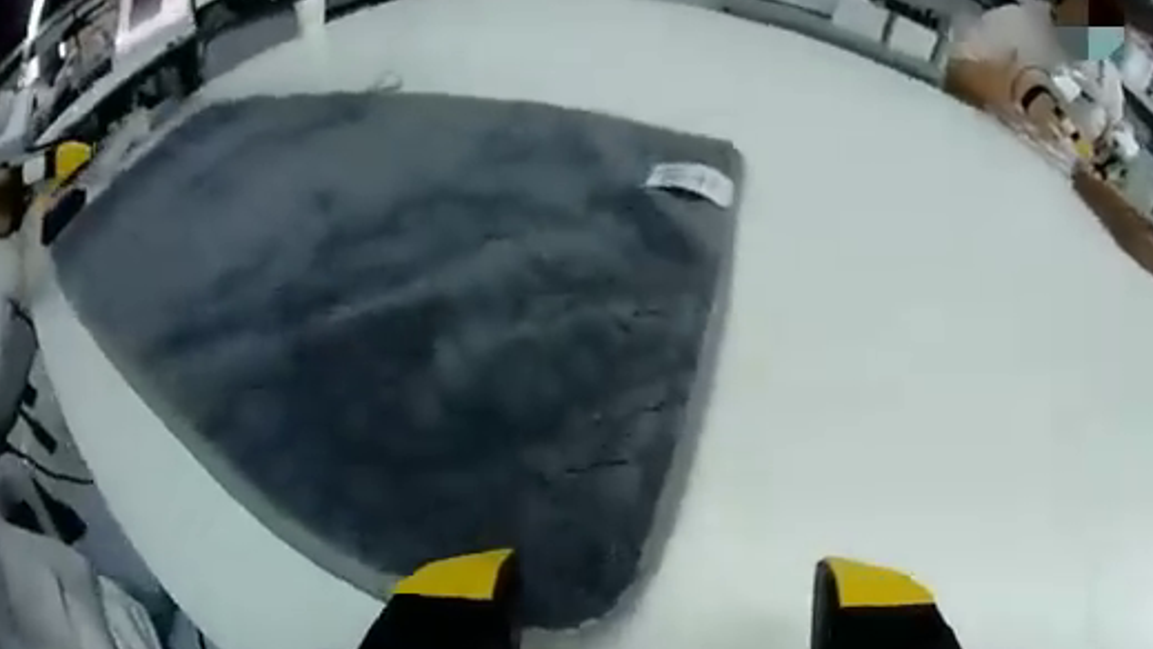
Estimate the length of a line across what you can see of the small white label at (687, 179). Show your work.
Physical size ≈ 5.3 cm
Edge pixels: (653, 170), (734, 192)
Apparent size = √((734 - 653)² + (192 - 170)²) = 84 px
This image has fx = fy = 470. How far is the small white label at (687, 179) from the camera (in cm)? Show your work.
Depth = focal length × physical size / apparent size = 470 × 5.3 / 84 = 29.7 cm
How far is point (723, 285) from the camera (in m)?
0.224
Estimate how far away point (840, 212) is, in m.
0.296
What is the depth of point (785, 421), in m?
0.178
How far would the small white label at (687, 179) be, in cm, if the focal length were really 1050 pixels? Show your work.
Depth = focal length × physical size / apparent size = 1050 × 5.3 / 84 = 66.2 cm
